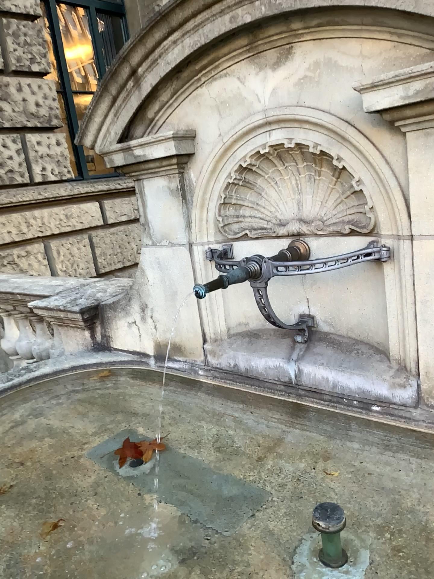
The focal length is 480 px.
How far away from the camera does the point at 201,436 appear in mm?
2189

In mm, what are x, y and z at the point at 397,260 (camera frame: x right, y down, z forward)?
(565, -72, 1493)

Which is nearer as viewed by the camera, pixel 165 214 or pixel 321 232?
pixel 321 232

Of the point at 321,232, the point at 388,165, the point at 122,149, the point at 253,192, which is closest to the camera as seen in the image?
the point at 388,165

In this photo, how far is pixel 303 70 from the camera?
152 cm

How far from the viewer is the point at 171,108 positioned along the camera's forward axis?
1901mm

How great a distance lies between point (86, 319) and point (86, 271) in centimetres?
233

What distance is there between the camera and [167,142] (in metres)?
1.89

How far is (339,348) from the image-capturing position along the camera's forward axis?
1.74 metres

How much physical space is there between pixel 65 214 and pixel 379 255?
3.89 m

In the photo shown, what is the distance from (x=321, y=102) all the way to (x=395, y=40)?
271 mm

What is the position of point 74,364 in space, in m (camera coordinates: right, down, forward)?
(-0.74, 0.42, 2.50)

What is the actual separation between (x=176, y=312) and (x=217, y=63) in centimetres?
104

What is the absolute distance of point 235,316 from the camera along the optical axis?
6.64ft

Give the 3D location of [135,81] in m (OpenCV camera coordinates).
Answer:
(-0.31, -0.77, 1.84)

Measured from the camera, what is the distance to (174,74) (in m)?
1.81

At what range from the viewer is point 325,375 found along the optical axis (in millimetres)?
1725

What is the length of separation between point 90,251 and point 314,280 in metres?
3.53

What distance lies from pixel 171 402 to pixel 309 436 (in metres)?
0.71

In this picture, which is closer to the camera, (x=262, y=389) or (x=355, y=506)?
(x=355, y=506)

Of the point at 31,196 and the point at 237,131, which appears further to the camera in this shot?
the point at 31,196

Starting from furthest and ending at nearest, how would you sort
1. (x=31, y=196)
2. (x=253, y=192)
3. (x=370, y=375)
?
(x=31, y=196) → (x=253, y=192) → (x=370, y=375)

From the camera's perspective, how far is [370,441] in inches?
64.4
